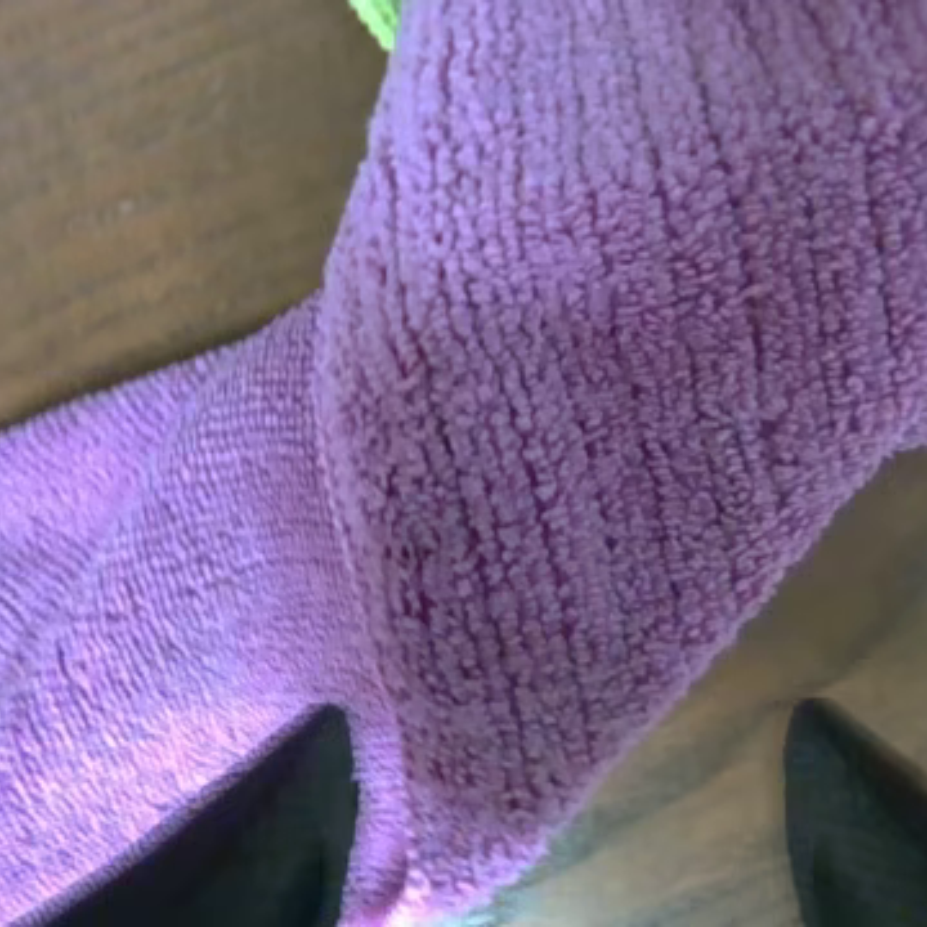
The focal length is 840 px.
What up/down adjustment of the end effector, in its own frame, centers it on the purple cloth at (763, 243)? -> up: 0.053 metres
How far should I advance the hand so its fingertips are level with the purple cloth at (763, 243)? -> 0.032 metres
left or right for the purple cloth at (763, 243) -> right
